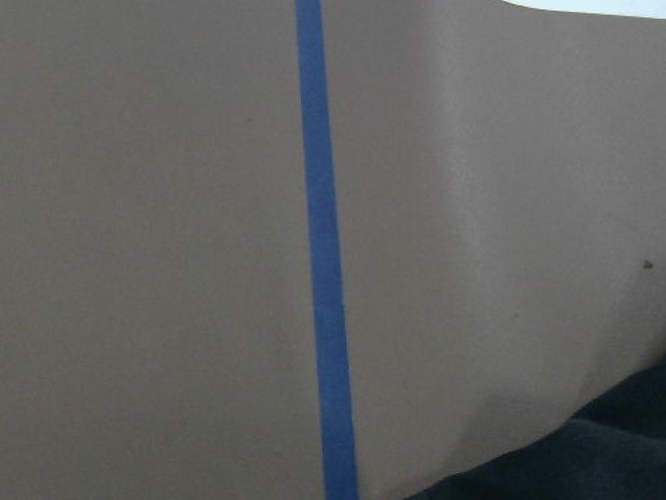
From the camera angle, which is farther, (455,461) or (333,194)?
(333,194)

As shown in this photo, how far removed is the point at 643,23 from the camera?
0.275m

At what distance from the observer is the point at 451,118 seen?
0.238m

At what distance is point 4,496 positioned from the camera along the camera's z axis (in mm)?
170

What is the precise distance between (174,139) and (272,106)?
37mm

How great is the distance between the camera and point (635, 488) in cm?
18.8

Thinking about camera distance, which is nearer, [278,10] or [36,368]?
[36,368]

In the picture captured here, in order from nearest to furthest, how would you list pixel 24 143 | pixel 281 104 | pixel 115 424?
pixel 115 424 < pixel 24 143 < pixel 281 104

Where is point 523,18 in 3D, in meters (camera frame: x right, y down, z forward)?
(0.081, -0.098, 0.262)

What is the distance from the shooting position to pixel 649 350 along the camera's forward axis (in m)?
0.220

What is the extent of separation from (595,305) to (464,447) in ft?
0.235

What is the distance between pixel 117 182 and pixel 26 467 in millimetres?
91

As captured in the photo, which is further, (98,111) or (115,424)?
(98,111)

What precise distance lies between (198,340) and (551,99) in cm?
16.7

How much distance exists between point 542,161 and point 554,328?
0.066 m

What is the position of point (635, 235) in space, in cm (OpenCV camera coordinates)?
(11.5, -0.5, 23.4)

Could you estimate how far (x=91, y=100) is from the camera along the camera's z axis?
21.7 centimetres

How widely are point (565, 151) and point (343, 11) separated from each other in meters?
0.104

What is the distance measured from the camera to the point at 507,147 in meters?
0.238

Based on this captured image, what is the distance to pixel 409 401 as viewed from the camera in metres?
0.197

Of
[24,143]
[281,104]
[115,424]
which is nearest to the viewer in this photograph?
[115,424]

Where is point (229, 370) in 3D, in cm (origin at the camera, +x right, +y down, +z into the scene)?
(-3.2, 3.7, 19.2)

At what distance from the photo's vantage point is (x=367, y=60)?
9.49 inches
